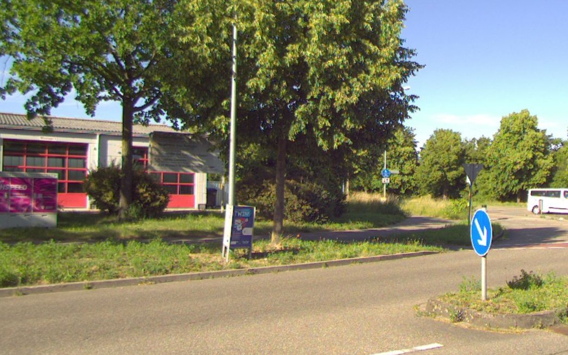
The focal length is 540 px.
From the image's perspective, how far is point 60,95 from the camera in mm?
22030

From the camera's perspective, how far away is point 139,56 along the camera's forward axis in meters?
20.2

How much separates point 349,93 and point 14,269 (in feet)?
23.4

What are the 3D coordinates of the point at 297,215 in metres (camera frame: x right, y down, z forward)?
(0.60, 1.49, 22.08)

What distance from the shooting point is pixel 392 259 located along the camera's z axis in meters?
12.8

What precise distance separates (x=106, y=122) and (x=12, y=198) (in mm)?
16955

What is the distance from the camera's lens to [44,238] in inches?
534

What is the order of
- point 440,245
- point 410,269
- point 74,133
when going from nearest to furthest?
1. point 410,269
2. point 440,245
3. point 74,133

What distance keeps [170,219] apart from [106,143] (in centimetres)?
1281

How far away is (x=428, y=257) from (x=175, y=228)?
8563 millimetres

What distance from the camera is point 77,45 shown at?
16.8 m

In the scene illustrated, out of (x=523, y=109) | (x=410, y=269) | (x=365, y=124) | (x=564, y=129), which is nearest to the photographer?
(x=410, y=269)

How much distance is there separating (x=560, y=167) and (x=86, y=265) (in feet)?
219

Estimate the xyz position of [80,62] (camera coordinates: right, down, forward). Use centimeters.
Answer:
(-662, -365, 1844)

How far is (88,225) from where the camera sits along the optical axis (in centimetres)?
1756

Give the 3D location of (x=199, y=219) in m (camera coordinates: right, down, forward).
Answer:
(-3.02, 1.47, 19.94)

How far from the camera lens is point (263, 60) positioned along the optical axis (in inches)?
464

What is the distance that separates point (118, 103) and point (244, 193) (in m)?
5.83

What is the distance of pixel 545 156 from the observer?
64324 mm

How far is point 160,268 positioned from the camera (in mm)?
10376

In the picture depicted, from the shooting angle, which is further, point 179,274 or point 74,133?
point 74,133

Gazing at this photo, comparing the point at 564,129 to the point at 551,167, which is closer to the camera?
the point at 551,167

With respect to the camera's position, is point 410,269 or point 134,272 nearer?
point 134,272
